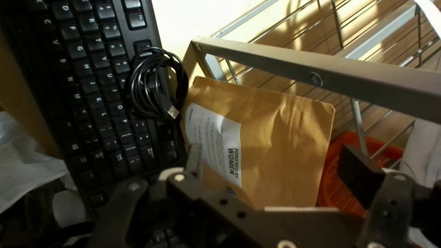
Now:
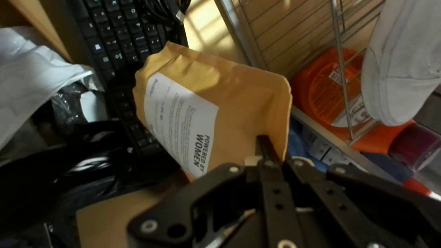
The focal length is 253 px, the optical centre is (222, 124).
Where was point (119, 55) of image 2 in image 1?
[100, 155]
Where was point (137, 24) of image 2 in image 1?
[124, 120]
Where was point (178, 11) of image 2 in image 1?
[171, 107]
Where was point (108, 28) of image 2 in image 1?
[89, 126]
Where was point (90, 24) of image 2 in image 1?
[68, 124]
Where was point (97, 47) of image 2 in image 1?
[74, 147]
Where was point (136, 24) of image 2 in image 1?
[123, 121]
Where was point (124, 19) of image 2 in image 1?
[109, 115]
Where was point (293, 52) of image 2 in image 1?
hidden
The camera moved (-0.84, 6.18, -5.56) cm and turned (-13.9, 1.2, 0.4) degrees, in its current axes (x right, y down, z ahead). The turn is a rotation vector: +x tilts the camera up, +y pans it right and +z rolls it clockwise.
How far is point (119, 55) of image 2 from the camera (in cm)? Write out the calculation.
Same point in image 1: (100, 155)
Lens distortion: small
Corrected for the turn = (100, 155) rotated by (13.9, -1.2, -0.4) degrees = (93, 94)
Shift in y = 94 - 55 = 39 px
Pixels from centre = 94 - 124 = -30 px
Depth = (focal length * move down - pixels from centre * move ahead) / shift = (253 * 6.18 - (-30) * (-5.56)) / 39 = (1563.54 - 166.8) / 39 = 1396.74 / 39 = 35.8 cm
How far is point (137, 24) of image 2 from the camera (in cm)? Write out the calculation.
Same point in image 1: (124, 120)
Lens distortion: small
Corrected for the turn = (124, 120) rotated by (13.9, -1.2, -0.4) degrees = (114, 58)
Shift in y = 58 - 24 = 34 px
Pixels from centre = 58 - 124 = -66 px
Depth = (focal length * move down - pixels from centre * move ahead) / shift = (253 * 6.18 - (-66) * (-5.56)) / 34 = (1563.54 - 366.96) / 34 = 1196.58 / 34 = 35.2 cm
